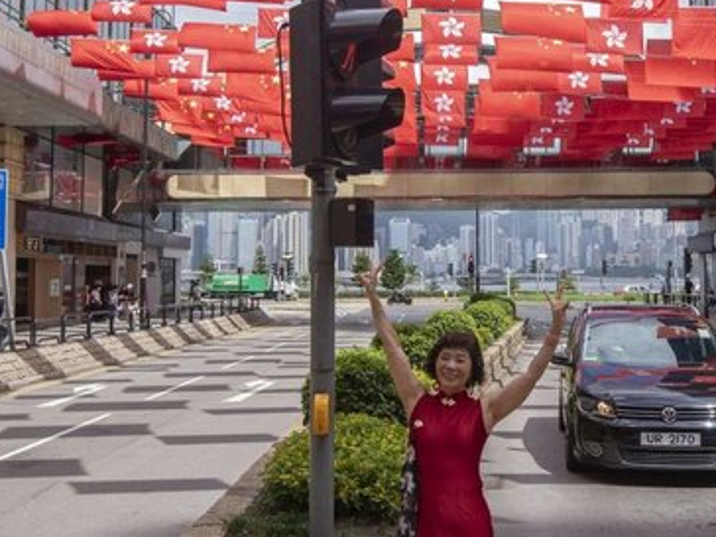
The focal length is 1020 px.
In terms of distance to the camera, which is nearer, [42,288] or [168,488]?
[168,488]

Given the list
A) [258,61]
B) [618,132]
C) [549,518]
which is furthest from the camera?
[618,132]

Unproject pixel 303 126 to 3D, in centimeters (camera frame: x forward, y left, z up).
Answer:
(523, 27, 73)

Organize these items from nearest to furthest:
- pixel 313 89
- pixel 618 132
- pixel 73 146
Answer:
pixel 313 89 → pixel 618 132 → pixel 73 146

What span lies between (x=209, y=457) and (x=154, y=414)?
15.2ft

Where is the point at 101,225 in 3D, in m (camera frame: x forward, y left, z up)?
(45.08, 11.02, 1.98)

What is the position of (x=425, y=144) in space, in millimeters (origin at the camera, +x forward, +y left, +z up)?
(42691, -2911, 5282)

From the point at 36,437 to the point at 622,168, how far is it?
41563mm

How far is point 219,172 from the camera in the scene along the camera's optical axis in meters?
51.9

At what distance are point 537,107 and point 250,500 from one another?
1001 inches

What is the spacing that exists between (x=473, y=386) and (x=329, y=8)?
2.09m

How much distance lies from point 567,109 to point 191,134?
13549 millimetres

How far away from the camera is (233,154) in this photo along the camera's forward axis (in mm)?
53057

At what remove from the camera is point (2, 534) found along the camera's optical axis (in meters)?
9.06

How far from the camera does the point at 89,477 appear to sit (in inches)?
456

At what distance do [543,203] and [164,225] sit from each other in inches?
884

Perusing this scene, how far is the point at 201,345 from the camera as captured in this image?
36887 millimetres

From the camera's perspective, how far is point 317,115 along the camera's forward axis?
205 inches

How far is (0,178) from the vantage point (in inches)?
842

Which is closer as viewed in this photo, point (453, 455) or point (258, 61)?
point (453, 455)

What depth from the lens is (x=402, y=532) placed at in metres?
4.46

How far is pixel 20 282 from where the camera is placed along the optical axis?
3934 centimetres
